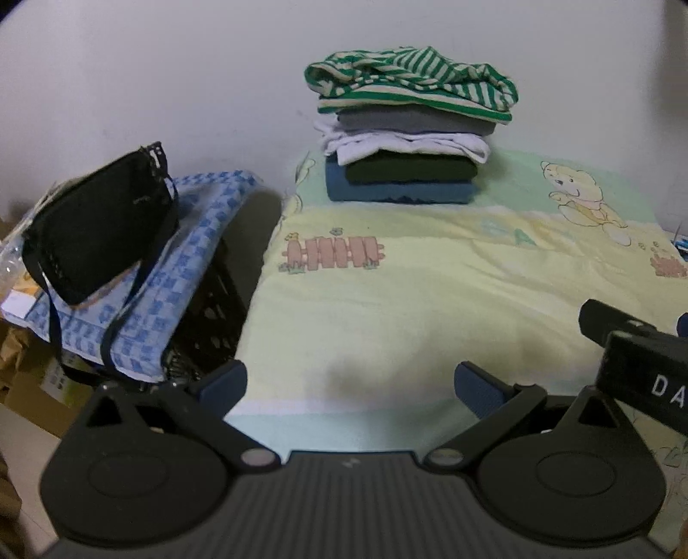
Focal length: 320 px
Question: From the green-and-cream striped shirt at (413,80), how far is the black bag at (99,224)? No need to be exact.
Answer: Approx. 480 millimeters.

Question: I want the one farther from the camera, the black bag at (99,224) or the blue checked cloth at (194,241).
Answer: The blue checked cloth.

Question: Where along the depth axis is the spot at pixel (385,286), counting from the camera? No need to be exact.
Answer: Approx. 369 millimeters.

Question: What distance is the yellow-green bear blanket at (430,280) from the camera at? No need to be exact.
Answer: Approx. 372 millimeters.

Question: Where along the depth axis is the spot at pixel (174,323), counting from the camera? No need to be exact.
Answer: Approx. 370 millimeters.

